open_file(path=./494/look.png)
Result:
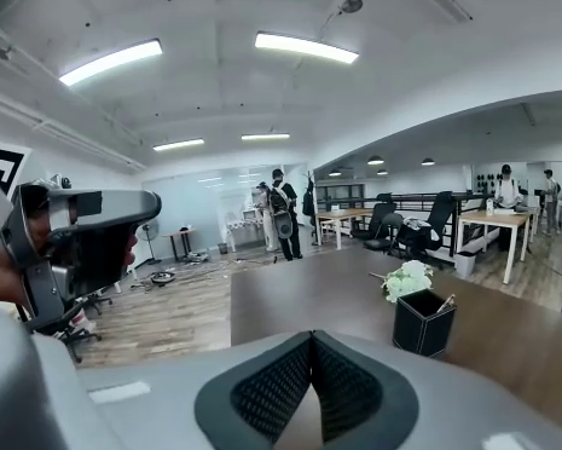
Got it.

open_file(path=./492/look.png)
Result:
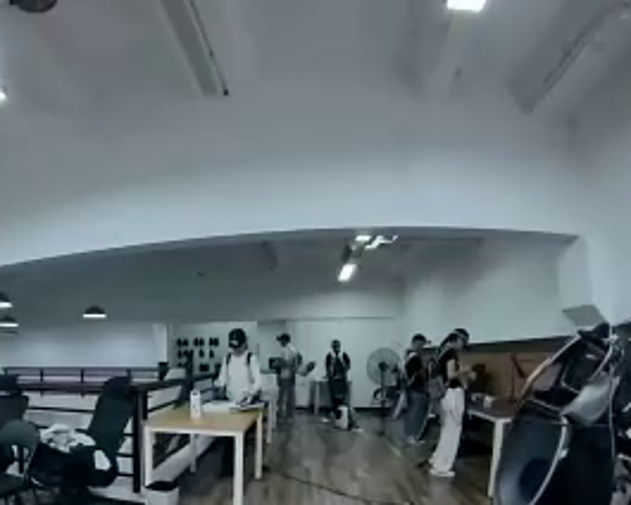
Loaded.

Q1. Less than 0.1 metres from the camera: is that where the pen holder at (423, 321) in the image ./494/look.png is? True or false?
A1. false

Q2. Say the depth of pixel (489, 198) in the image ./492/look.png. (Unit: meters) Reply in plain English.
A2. Its depth is about 2.69 metres.

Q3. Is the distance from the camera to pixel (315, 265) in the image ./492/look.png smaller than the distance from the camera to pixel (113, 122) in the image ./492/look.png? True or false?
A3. false

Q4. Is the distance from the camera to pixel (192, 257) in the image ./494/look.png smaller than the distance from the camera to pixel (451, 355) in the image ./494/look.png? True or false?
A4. false

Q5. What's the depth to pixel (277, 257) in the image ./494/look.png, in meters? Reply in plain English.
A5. It's 3.77 metres away.

